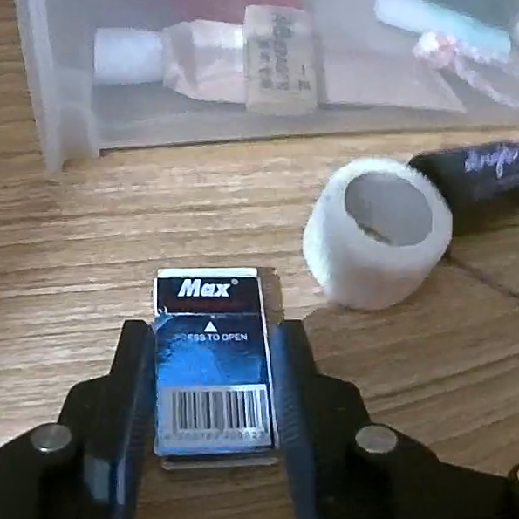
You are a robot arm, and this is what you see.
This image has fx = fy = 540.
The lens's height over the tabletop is 12.9 cm.
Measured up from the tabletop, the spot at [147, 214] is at 0.0 cm.
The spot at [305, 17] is 5.3 cm above the tabletop.
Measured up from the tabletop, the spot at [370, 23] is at 5.1 cm.
